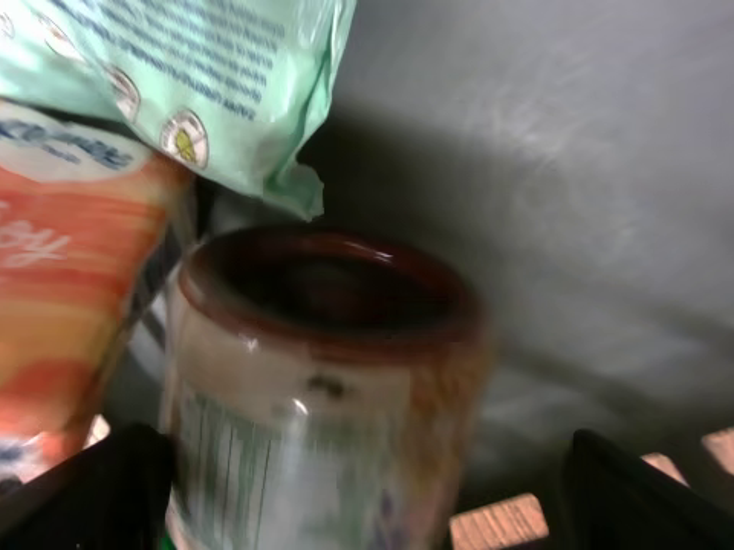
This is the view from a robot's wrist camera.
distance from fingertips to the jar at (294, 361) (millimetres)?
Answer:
30 millimetres.
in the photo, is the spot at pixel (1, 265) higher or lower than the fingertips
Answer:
Higher.
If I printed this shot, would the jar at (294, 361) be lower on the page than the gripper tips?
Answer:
No.
